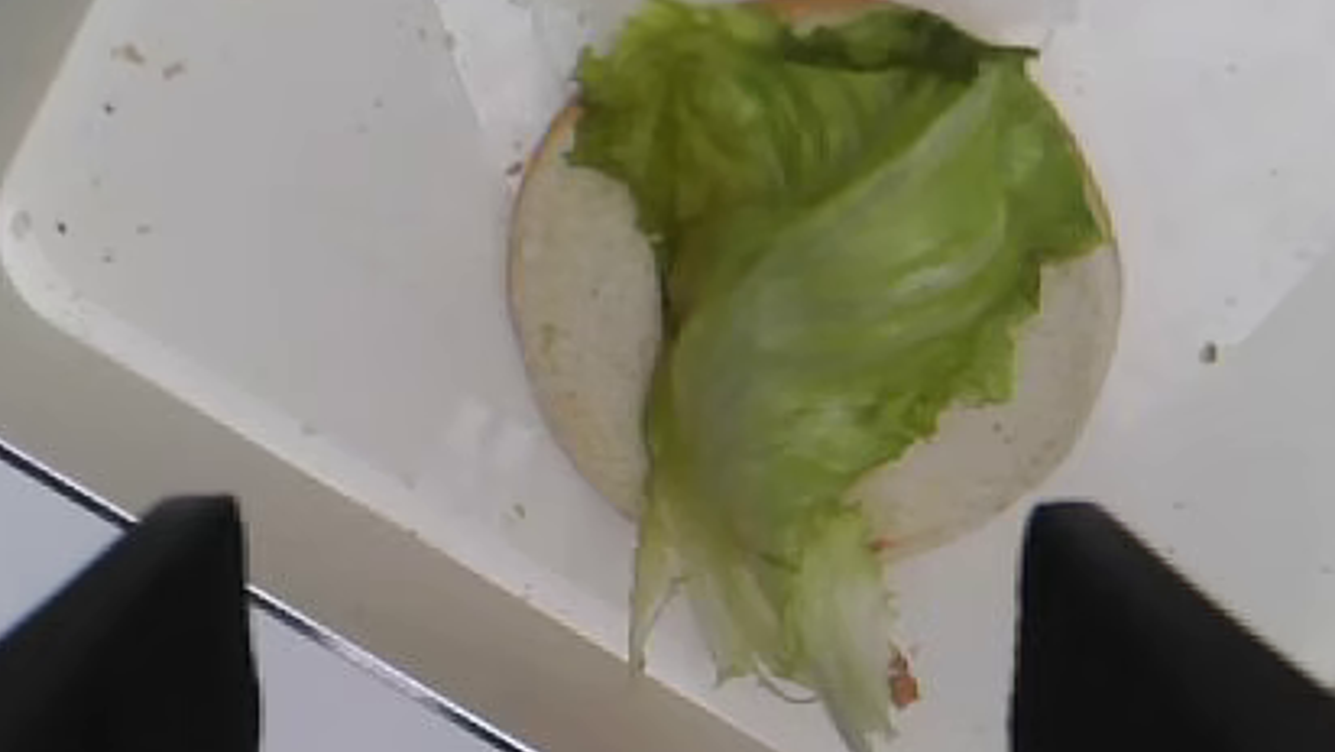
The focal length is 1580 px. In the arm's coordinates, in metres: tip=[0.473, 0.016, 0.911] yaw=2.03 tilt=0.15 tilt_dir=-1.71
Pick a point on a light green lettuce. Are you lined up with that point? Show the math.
Light green lettuce: pixel (840, 270)
Where the gripper would land: (729, 202)
Offset right in the picture ≈ 0.016 m
Offset up in the picture ≈ -0.007 m
Picture right, in the arm's axes = (cos(yaw), sin(yaw)) = (cos(2.03), sin(2.03)) = (-0.443, 0.896)
Picture up, in the arm's axes = (-sin(yaw), cos(yaw)) = (-0.896, -0.443)
Move = offset right · picture right + offset up · picture up = 0.016 · (-0.443, 0.896) + (-0.007) · (-0.896, -0.443) = (-0.001, 0.017) m
Target = tip + move = (0.473, 0.016) + (-0.001, 0.017) = (0.472, 0.033) m
Distance to move = √((-0.001)² + 0.017²) = 0.017 m
Lined up (within 0.02 m)? 0.017 < 0.02, so yes
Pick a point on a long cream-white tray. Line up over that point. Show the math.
Long cream-white tray: pixel (208, 141)
Where the gripper would land: (729, 202)
Offset right in the picture ≈ -0.087 m
Offset up in the picture ≈ -0.002 m
Picture right, in the arm's axes = (cos(yaw), sin(yaw)) = (cos(2.03), sin(2.03)) = (-0.443, 0.896)
Picture up, in the arm's axes = (-sin(yaw), cos(yaw)) = (-0.896, -0.443)
Move = offset right · picture right + offset up · picture up = -0.087 · (-0.443, 0.896) + (-0.002) · (-0.896, -0.443) = (0.040, -0.077) m
Target = tip + move = (0.473, 0.016) + (0.040, -0.077) = (0.513, -0.061) m
Distance to move = √(0.040² + (-0.077)²) = 0.087 m
Lined up already (within 0.02 m)? 0.087 ≥ 0.02, so no
